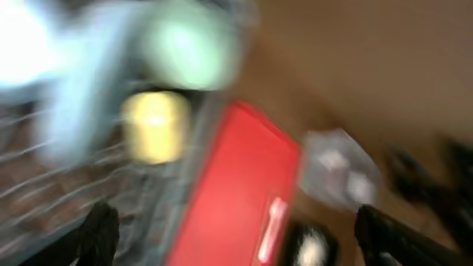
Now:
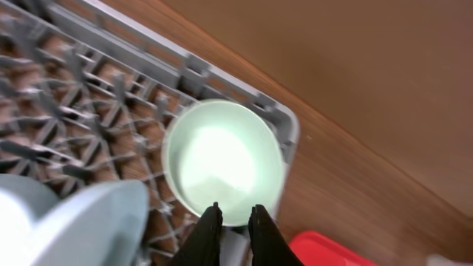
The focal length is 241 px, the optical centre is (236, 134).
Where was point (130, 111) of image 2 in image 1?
out of view
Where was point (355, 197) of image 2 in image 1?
[277, 86]
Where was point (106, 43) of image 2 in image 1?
out of view
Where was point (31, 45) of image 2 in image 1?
out of view
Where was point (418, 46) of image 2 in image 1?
out of view
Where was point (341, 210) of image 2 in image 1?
[267, 93]
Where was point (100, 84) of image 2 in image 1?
out of view
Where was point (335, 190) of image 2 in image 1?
[265, 78]
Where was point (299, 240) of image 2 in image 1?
[239, 107]
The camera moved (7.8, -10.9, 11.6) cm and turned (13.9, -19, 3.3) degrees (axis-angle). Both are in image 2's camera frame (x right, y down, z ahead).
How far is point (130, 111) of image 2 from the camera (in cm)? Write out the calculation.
In image 1: out of view, so can't triangulate
Depth: about 32.7 cm
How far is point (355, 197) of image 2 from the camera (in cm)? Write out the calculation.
In image 1: (277, 86)
Lens distortion: small
With the camera's turn undone = (277, 86) rotated by (-13.9, 19, -3.3) degrees = (365, 138)
Parallax in y = 138 - 197 = -59 px
Pixels from centre = 138 - 134 = 4 px
Depth = (focal length * move down - pixels from centre * move ahead) / parallax = (241 * (-10.9) - 4 * 11.6) / (-59) = (-2626.9 - 46.4) / (-59) = -2673.3 / (-59) = 45.3 cm
